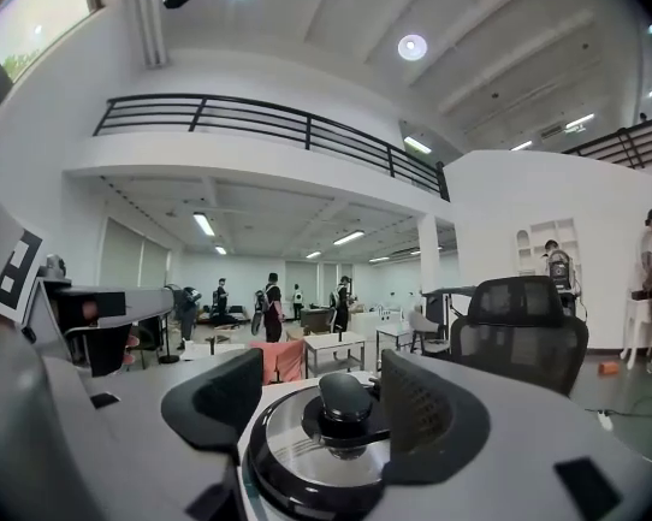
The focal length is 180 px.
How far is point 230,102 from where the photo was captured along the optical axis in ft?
6.539

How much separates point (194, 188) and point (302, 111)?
207.2 centimetres

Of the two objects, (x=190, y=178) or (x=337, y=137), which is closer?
(x=190, y=178)

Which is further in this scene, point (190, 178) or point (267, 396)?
point (190, 178)

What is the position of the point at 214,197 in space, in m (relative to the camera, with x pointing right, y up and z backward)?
(-1.722, 0.976, -2.479)

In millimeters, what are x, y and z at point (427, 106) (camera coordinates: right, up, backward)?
(3072, 4611, -4096)

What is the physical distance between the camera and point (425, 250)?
3042mm

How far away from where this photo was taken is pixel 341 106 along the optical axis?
3.037m

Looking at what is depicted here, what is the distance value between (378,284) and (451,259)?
2.914 metres

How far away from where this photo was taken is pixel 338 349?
203.8 cm

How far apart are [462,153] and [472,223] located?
3.659 m

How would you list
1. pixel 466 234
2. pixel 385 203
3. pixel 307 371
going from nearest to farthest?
1. pixel 307 371
2. pixel 385 203
3. pixel 466 234

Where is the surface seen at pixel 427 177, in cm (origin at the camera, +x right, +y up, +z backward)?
(239.9, 195.3, -377.9)

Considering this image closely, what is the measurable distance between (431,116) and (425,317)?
5.548 m

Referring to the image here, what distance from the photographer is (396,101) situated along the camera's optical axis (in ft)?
11.373

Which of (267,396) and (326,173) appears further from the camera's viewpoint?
(326,173)

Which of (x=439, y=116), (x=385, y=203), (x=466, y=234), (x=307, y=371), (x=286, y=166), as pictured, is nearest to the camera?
(x=286, y=166)

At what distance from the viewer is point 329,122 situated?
258.7 centimetres

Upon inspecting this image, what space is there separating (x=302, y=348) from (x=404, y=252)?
544.1 centimetres

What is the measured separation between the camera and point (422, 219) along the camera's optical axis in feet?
10.291

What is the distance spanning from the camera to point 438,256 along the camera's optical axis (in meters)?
2.954

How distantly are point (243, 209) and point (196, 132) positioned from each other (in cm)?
159.9

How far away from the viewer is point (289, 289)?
6.423 meters
